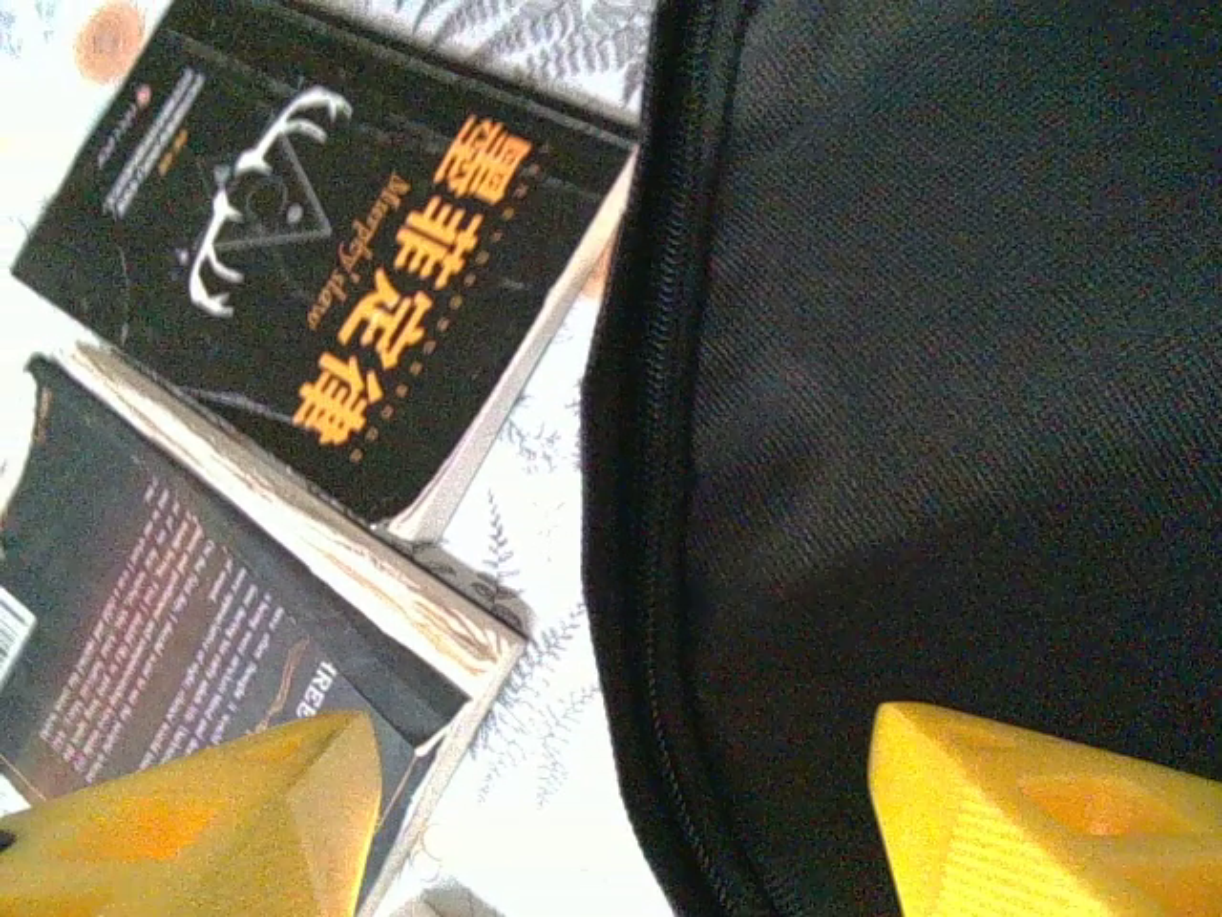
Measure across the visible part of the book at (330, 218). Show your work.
Physical size ≈ 14.5 cm
Edge pixels: (214, 420), (426, 55)
Size in the image = √((426 − 214)² + (420 − 55)²) = 422 px
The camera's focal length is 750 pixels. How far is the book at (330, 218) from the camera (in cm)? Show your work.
Depth = focal length × physical size / size in the image = 750 × 14.5 / 422 = 25.8 cm
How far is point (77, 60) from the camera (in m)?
0.319
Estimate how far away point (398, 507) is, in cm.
21.8
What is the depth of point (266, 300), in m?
0.252
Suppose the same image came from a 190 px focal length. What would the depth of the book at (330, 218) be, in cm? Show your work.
Depth = focal length × physical size / size in the image = 190 × 14.5 / 422 = 6.5 cm
